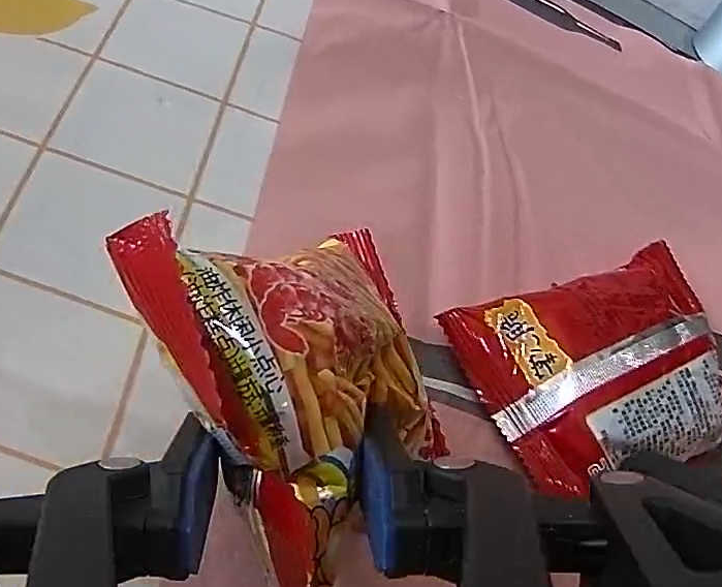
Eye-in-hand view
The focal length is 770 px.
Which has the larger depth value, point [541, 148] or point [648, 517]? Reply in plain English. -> My answer is point [541, 148].
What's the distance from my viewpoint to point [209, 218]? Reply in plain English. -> 23.1 cm, roughly.
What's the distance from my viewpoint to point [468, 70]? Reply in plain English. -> The camera is 33.3 cm from point [468, 70].
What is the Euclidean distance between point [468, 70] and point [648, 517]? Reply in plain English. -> approx 27.5 cm
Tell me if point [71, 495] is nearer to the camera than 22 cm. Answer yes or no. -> yes
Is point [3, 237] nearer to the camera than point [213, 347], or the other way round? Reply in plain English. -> It's point [213, 347].
